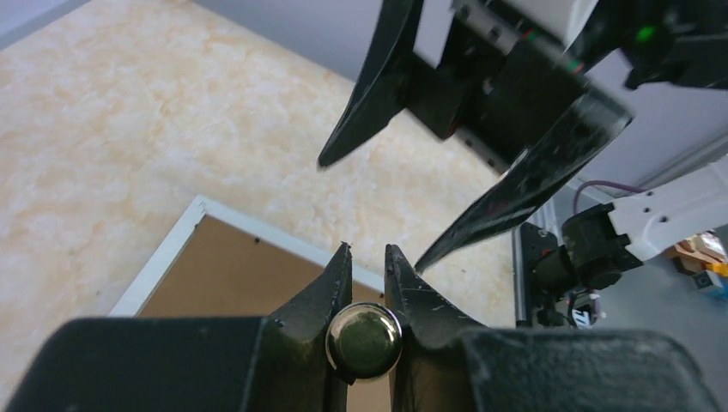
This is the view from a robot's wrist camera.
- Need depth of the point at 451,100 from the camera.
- 22.6 centimeters
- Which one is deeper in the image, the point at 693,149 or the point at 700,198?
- the point at 693,149
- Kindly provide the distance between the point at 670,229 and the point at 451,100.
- 33.7 centimeters
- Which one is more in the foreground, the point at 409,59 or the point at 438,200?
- the point at 409,59
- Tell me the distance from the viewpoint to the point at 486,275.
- 52.5 centimeters
